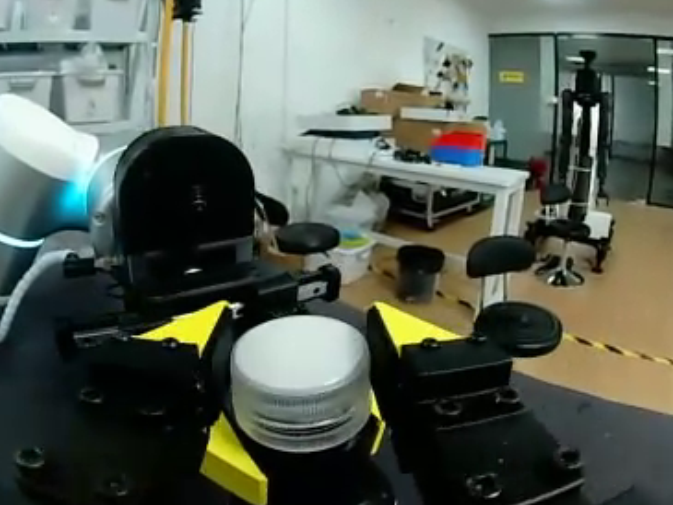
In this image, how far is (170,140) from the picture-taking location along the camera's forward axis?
152 mm

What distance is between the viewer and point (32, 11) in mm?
1027

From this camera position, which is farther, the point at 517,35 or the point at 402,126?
the point at 517,35

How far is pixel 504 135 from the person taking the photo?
382.7 cm

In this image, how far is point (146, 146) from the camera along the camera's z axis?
0.487 ft

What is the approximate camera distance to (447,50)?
392.5cm

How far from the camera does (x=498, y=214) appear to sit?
5.369 feet

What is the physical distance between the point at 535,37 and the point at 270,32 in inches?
157.12

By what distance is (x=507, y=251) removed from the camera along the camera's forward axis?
49.42 inches

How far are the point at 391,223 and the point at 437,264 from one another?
140.9 cm

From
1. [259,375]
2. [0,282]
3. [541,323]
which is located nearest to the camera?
[259,375]

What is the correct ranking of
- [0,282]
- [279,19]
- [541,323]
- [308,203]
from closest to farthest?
[0,282]
[541,323]
[279,19]
[308,203]

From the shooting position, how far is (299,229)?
180.6cm

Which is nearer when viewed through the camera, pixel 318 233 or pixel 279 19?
pixel 318 233

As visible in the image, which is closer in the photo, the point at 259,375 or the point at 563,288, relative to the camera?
the point at 259,375

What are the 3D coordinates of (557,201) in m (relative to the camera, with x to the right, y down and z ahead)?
(1.439, -0.259, 2.219)

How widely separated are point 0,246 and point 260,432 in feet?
0.830

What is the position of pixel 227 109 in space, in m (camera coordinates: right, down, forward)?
(-0.701, -0.908, 2.309)

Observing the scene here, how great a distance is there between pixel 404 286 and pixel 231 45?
72.23 inches

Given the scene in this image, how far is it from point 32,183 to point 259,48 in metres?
2.513

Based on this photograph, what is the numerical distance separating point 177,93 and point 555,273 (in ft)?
8.603

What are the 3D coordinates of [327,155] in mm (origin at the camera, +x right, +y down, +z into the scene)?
(-52, -561, 2208)

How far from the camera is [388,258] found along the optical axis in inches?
104.34
